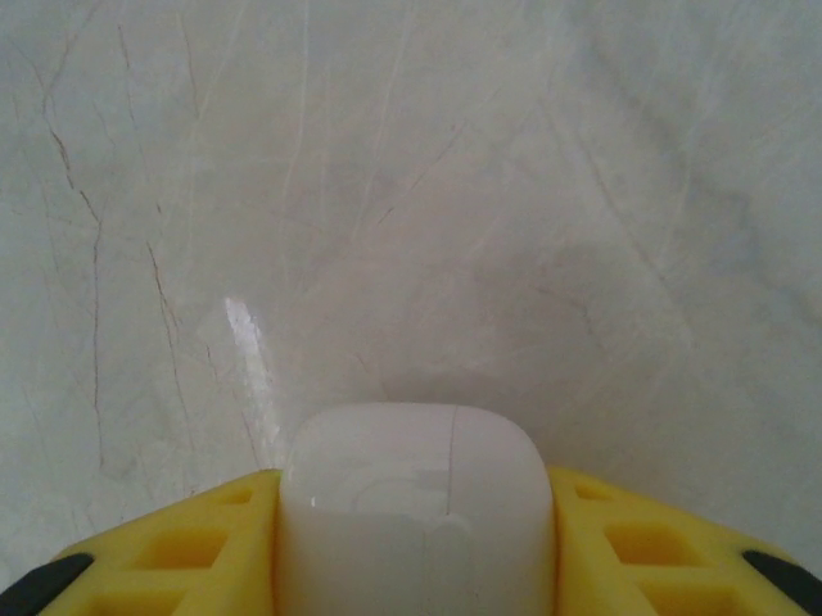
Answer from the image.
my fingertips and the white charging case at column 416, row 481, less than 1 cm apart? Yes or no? No.
